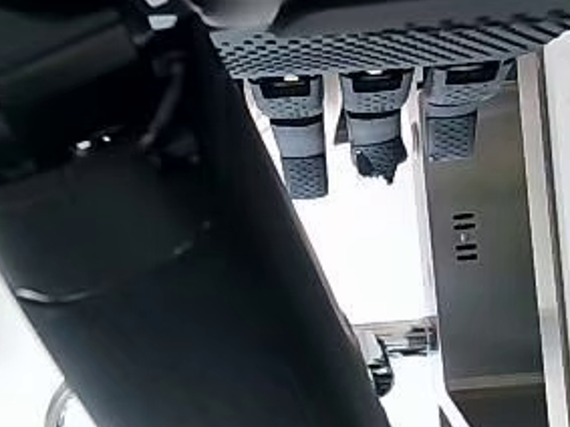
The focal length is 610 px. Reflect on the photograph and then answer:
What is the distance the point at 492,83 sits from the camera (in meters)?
0.129

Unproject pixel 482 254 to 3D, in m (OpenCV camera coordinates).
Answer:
(0.177, 0.037, 0.541)

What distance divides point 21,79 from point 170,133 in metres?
0.014

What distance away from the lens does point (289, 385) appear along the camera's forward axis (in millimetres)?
65

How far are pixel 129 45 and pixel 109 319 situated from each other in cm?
2.6

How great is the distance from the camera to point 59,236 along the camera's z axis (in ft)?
0.183

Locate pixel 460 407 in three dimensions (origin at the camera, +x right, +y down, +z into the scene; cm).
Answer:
(14.6, 16.2, 50.1)

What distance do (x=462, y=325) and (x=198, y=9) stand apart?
0.529 m

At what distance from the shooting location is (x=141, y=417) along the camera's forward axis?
0.214 ft

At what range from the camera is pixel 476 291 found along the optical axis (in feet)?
1.781

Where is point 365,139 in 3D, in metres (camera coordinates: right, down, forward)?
(0.021, -0.019, 0.155)

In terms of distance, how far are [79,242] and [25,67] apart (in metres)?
0.016

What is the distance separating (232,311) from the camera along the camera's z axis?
0.061 m

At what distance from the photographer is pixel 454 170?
54.3 centimetres

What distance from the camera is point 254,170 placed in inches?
2.44

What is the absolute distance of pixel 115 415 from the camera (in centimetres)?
6.5
